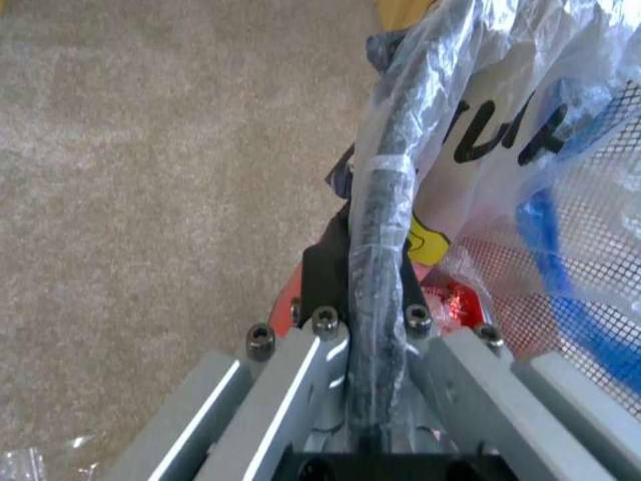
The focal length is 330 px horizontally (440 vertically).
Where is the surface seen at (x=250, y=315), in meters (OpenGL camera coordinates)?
(-0.098, -0.082, -0.460)

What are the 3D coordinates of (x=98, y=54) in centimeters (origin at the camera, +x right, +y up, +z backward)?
(-36.8, 23.0, -54.1)

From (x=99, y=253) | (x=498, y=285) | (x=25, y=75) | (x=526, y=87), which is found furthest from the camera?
(x=25, y=75)

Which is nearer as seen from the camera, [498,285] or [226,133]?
[498,285]

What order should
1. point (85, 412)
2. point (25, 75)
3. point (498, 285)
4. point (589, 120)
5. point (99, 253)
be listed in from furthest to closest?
point (25, 75)
point (99, 253)
point (85, 412)
point (498, 285)
point (589, 120)

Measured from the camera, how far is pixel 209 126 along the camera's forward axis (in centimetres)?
55.2

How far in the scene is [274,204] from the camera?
53.4 centimetres

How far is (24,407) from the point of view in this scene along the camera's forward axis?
358 millimetres

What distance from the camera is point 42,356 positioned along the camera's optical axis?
0.378m

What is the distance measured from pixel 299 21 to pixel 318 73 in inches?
4.54

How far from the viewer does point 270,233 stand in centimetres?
51.4

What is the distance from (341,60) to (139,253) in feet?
1.616

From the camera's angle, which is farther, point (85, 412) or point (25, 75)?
point (25, 75)

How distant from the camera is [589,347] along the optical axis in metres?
0.198

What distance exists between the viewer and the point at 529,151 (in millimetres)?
169

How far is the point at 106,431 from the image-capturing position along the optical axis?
0.370 m

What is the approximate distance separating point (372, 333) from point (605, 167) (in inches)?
6.61

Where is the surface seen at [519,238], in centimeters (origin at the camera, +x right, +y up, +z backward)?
(13.3, 0.0, -21.7)

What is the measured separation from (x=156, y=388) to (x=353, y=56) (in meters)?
0.606

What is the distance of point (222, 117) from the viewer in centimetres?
56.5

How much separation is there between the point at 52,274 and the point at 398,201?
1.575ft

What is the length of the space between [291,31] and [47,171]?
474 millimetres

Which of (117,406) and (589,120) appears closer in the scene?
(589,120)
